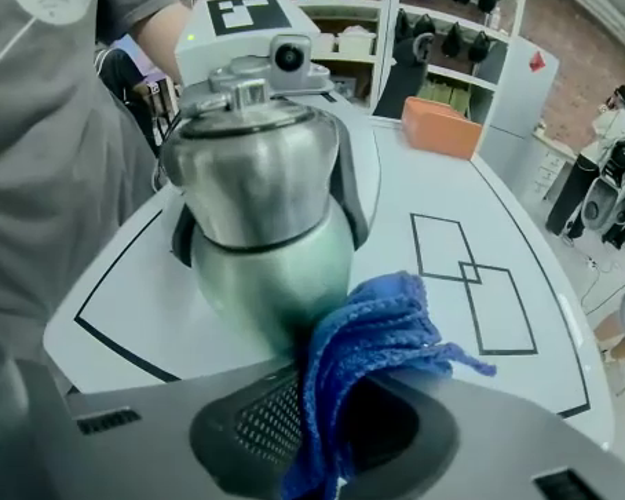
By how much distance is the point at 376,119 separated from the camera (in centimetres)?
58.2

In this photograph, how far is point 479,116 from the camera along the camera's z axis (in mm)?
1337

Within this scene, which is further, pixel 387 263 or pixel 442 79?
pixel 442 79

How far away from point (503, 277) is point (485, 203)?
0.507ft

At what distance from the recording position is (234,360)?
5.25 inches

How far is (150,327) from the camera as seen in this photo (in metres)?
0.149

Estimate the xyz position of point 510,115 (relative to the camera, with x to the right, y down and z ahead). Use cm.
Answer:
(171.0, -122.1, 117.0)

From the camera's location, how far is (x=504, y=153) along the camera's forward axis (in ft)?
4.704

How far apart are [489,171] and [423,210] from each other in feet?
0.904

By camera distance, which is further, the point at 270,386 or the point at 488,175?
the point at 488,175

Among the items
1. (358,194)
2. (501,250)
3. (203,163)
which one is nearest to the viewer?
(203,163)

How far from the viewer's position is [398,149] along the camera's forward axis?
1.282 ft

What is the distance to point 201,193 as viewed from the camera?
70 millimetres

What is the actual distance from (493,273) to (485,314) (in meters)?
0.058

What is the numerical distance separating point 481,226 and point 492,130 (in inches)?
81.44

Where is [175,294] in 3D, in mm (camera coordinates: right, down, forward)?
(-125, 39, 172)

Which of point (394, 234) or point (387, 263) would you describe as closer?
point (387, 263)

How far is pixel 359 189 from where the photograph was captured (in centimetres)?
10.6

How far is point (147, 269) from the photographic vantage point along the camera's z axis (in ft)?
0.634

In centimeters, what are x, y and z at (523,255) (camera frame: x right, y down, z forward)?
(25.9, 0.6, 18.3)

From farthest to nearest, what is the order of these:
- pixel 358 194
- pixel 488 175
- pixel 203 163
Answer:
pixel 488 175 > pixel 358 194 > pixel 203 163

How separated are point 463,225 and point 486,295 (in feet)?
0.343

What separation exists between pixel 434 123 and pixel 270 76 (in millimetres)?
399
